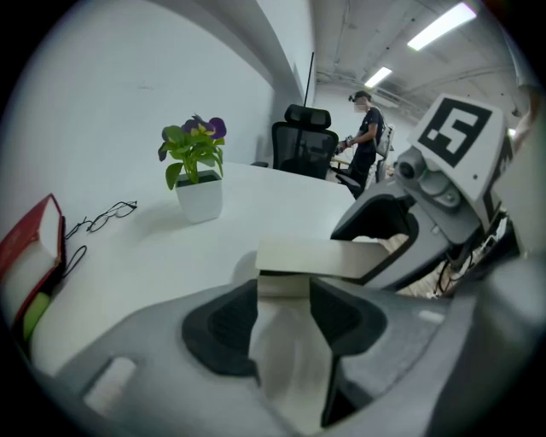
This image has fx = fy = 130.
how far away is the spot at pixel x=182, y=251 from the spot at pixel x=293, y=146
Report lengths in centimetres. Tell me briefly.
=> I get 95.3cm.
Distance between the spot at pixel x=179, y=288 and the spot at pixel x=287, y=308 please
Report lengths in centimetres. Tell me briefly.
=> Looks like 11.4cm.
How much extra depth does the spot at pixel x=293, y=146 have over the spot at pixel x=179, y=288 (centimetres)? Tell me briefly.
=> Estimated 75.6cm.
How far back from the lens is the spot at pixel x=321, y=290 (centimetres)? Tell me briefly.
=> Somewhere near 7.2cm.
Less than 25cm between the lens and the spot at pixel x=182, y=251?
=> Yes
